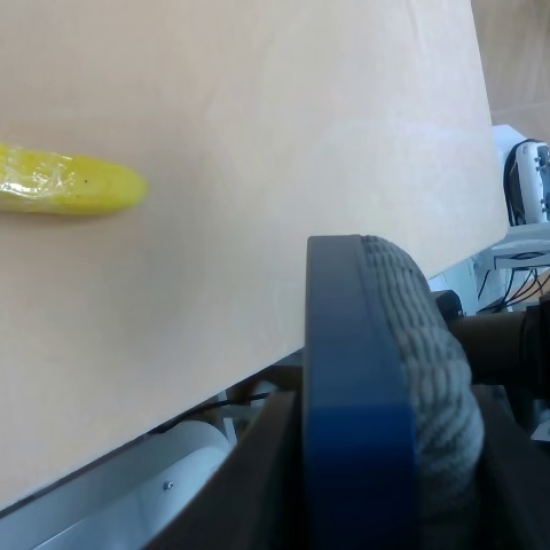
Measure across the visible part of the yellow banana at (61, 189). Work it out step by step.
True size ≈ 3.2 cm
Edge pixels: (57, 212), (68, 156)
Apparent size = √((68 − 57)² + (212 − 156)²) = 57 px
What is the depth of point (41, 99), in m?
0.39
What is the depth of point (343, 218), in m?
0.59
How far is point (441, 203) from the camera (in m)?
0.72
